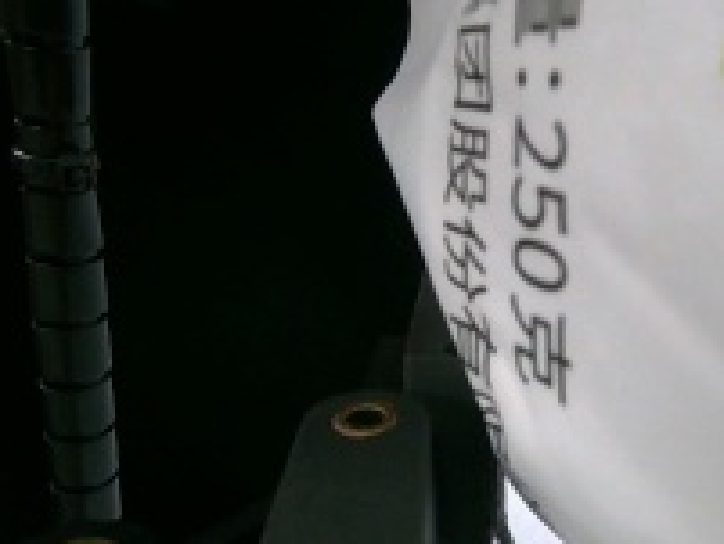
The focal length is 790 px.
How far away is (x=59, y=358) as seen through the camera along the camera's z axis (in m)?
0.227

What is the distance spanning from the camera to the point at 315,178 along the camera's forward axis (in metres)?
0.961

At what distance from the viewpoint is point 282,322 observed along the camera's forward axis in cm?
98.1

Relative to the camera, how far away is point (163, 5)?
918mm

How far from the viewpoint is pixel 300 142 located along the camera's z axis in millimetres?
951

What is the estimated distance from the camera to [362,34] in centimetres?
93.8

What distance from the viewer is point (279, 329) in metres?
0.983

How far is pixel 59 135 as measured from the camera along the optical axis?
8.13 inches

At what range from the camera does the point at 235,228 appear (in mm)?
963
